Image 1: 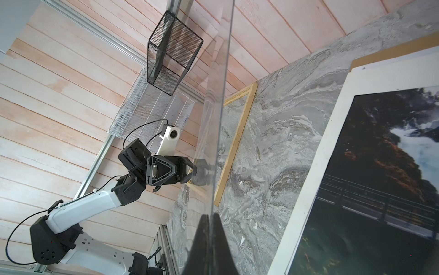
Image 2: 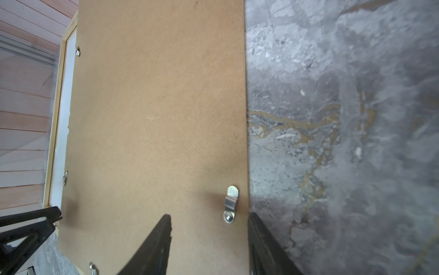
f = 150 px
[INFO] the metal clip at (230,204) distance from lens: 10.3cm
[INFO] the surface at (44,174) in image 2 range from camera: 54.1cm
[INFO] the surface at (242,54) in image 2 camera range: 10.8cm
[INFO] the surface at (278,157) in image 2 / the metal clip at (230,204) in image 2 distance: 4.3cm
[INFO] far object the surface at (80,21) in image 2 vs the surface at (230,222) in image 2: the surface at (80,21) in image 2
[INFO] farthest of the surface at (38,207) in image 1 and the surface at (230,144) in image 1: the surface at (38,207) in image 1
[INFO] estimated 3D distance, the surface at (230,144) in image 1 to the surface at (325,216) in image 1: 37.6cm
